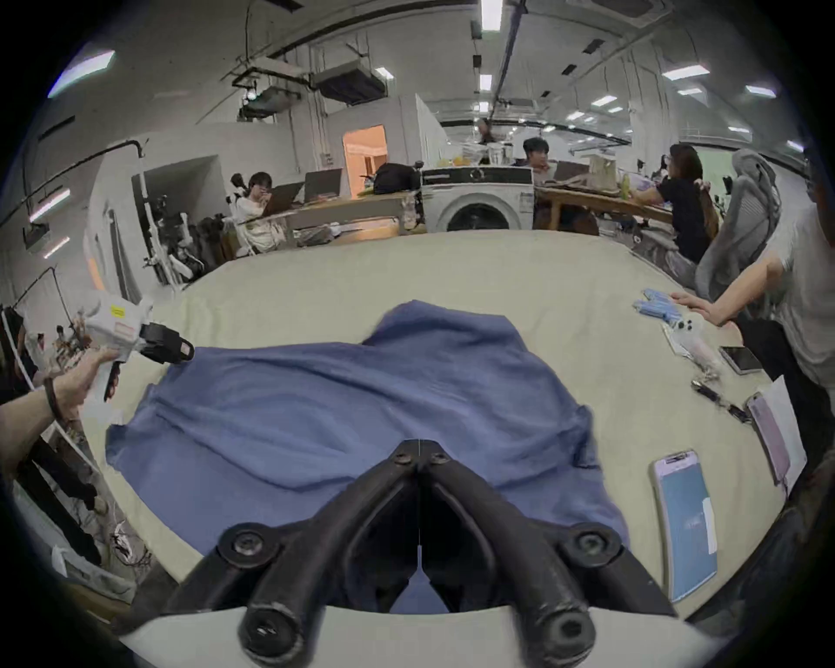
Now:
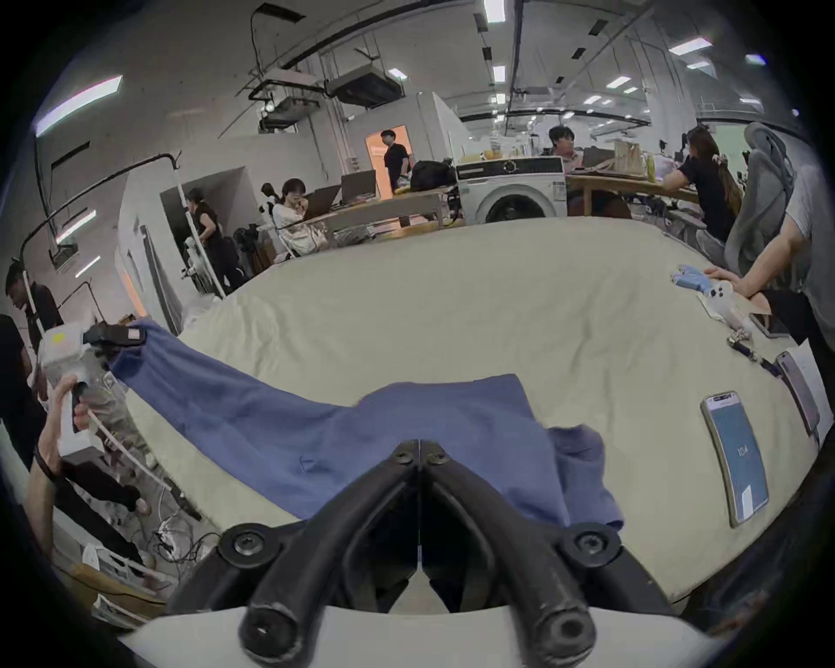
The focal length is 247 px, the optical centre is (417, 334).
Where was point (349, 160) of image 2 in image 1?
[323, 156]
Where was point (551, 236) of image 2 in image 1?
[509, 250]
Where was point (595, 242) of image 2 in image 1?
[555, 259]
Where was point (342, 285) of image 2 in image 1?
[282, 294]
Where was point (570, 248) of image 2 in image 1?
[527, 265]
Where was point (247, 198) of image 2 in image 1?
[216, 187]
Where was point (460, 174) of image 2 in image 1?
[426, 179]
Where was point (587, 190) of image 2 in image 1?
[556, 204]
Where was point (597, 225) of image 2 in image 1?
[565, 242]
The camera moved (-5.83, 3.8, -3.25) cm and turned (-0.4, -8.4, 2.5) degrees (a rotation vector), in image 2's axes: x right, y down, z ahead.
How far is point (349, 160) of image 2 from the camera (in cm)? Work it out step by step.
In image 1: (323, 156)
Lens distortion: too large to triangulate
Estimated depth ~ 509.0 cm
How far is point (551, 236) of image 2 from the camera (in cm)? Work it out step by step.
In image 1: (509, 250)
Lens distortion: too large to triangulate
Estimated depth ~ 65.9 cm
